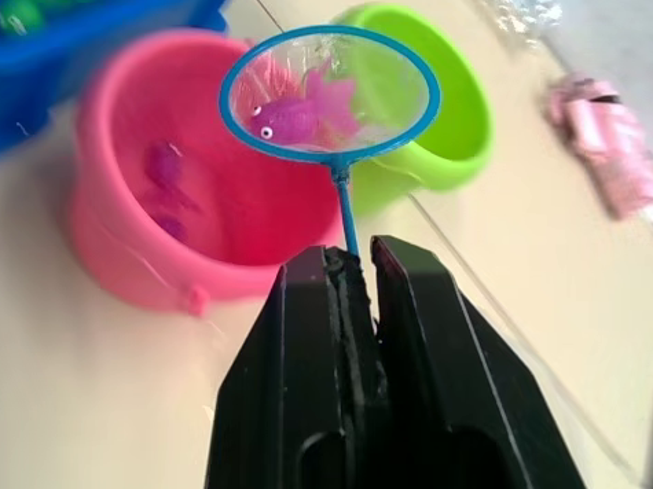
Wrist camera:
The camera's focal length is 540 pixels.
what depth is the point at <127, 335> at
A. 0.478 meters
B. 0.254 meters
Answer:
B
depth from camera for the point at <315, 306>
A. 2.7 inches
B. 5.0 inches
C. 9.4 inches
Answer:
A
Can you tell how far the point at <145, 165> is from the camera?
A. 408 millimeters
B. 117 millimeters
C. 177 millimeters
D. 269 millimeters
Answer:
D
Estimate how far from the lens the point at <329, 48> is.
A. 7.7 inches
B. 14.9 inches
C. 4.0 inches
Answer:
A
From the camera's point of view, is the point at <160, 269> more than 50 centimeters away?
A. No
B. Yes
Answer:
A
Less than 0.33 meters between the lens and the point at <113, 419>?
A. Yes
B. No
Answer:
A
